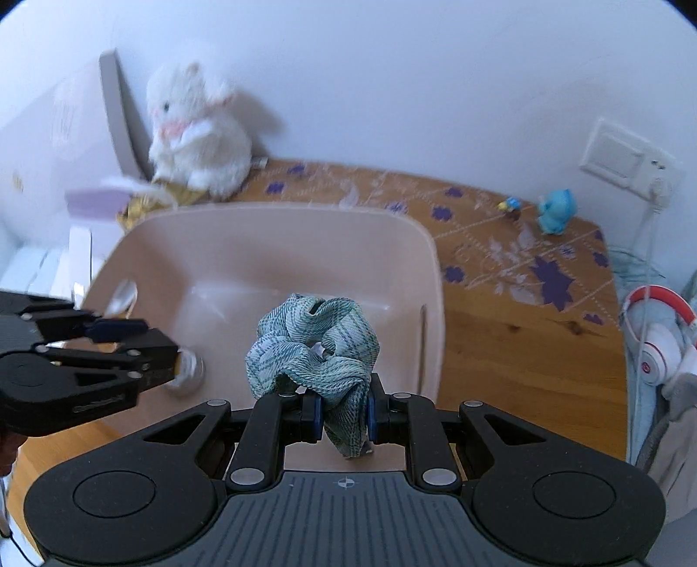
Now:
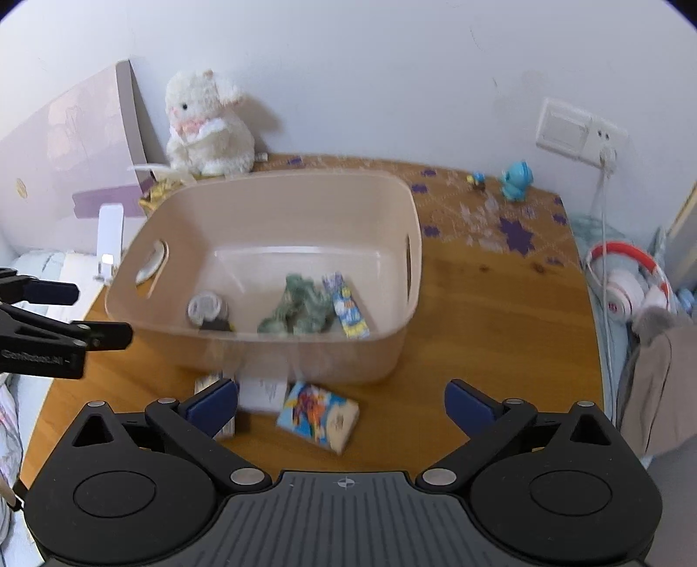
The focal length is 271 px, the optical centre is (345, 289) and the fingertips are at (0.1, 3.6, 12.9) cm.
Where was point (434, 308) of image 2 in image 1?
[452, 381]
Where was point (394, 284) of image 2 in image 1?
[406, 352]
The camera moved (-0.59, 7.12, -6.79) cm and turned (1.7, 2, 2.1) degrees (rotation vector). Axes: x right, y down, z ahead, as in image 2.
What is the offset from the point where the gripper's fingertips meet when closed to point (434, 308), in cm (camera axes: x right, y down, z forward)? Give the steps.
In image 1: (452, 381)
Lens distortion: too large to triangulate
Depth by eye ≈ 30.2 cm
Right of the camera ≈ 10.4 cm
Down from the camera ≈ 2.2 cm
From the fingertips = (right, down, depth) − fingertips = (10.4, 2.2, 30.2) − (0.1, 3.6, 12.9) = (10.3, -1.4, 17.3) cm
Would the fingertips close on that exact spot? no
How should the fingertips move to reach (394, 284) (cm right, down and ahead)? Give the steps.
In image 1: (406, 352)
Lens distortion: small
Without the rotation = (406, 352) rotated by (-1.7, -2, -2.1) degrees = (399, 358)
Parallax in y = 358 − 284 = 74 px
Pixels from centre = 358 − 289 = 69 px
Depth = (focal length × move down − pixels from centre × move ahead) ÷ parallax = (271 × 7.12 − 69 × (-6.79)) ÷ 74 = (1929.52 − (-468.51)) ÷ 74 = 2398.03 ÷ 74 = 32.4 cm
Right of the camera = (x − centre x) × depth ÷ focal length = (394 − 345) × 32.4 ÷ 271 = 5.9 cm
Down from the camera = (y − centre y) × depth ÷ focal length = (284 − 289) × 32.4 ÷ 271 = -0.6 cm
From the fingertips = (right, down, depth) − fingertips = (5.9, -0.6, 32.4) − (0.1, 3.6, 12.9) = (5.8, -4.2, 19.5) cm
Would the fingertips close on that exact spot? no
